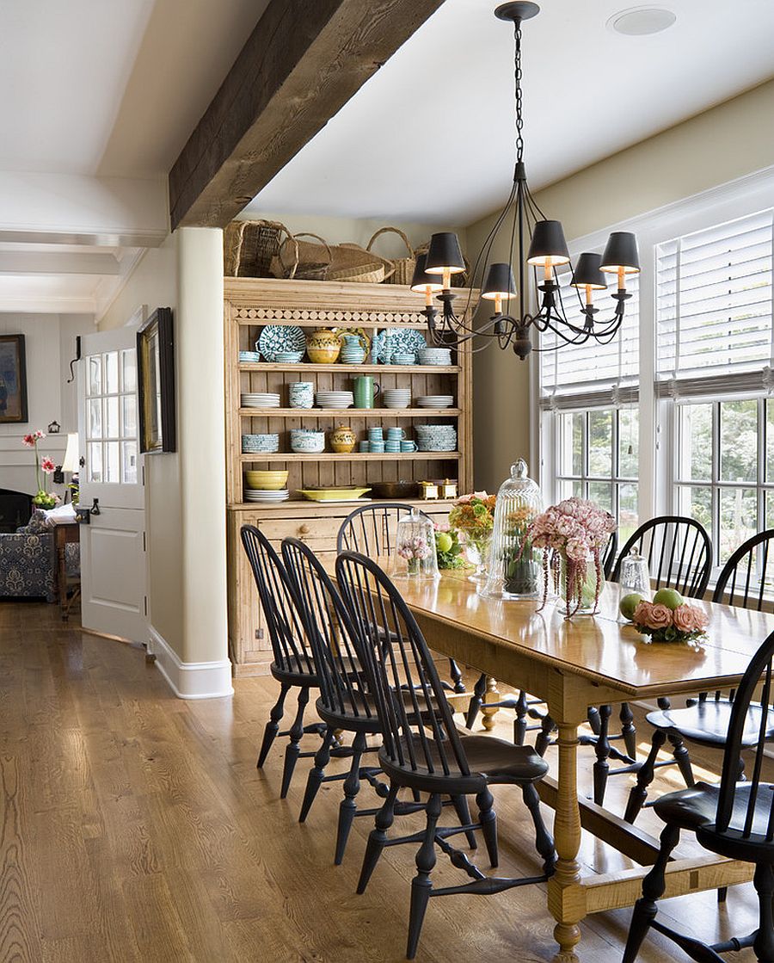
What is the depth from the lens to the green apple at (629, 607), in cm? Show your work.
Edge pixels: (639, 594), (624, 620)
Real span parallel to the image plane ≈ 8.7 cm
Span in pixels = √((639 - 624)² + (620 - 594)²) = 30 px
Focal length ≈ 980 px
Distance = focal length · real span / span in pixels = 980 · 8.7 / 30 = 284.2 cm
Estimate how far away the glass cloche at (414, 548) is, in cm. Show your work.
Edge pixels: (412, 508), (419, 578)
Real span parallel to the image plane ≈ 27.0 cm
Span in pixels = √((419 - 412)² + (578 - 508)²) = 70 px
Distance = focal length · real span / span in pixels = 980 · 27.0 / 70 = 378.0 cm
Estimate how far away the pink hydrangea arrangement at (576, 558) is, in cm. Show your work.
Edge pixels: (572, 497), (572, 617)
Real span parallel to the image plane ≈ 35.5 cm
Span in pixels = 617 - 497 = 120 px
Distance = focal length · real span / span in pixels = 980 · 35.5 / 120 = 289.9 cm
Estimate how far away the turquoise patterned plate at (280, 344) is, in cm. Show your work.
Edge pixels: (255, 343), (306, 343)
Real span parallel to the image plane ≈ 31.7 cm
Span in pixels = 306 - 255 = 51 px
Distance = focal length · real span / span in pixels = 980 · 31.7 / 51 = 609.1 cm
